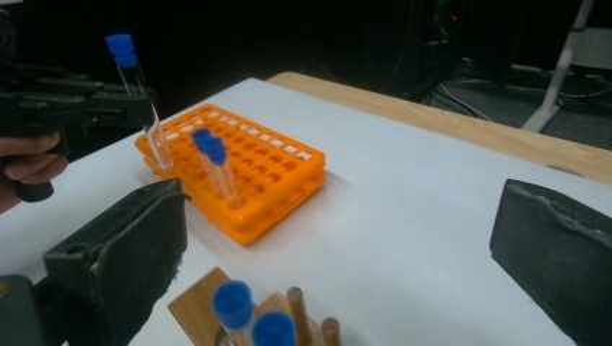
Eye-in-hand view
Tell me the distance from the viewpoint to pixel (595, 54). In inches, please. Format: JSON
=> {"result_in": 49.7}
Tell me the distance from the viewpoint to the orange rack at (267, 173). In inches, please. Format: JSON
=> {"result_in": 12.6}
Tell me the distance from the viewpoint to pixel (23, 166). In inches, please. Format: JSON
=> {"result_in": 9.6}
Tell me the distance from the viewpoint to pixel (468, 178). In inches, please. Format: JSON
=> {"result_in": 13.5}
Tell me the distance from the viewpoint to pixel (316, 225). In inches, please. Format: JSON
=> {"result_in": 12.6}
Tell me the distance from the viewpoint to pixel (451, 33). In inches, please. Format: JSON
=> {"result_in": 71.1}
